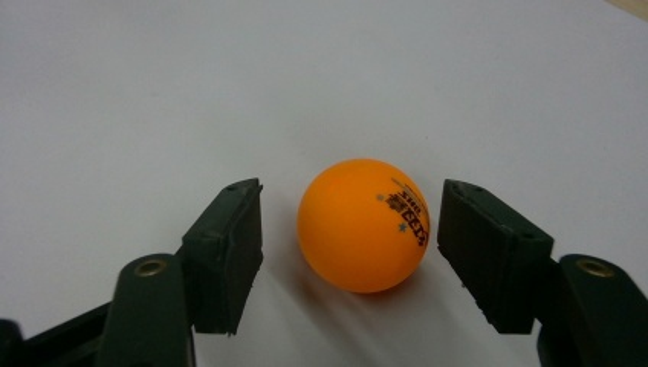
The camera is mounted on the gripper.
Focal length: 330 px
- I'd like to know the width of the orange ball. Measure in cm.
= 3.7
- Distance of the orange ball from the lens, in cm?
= 8.4
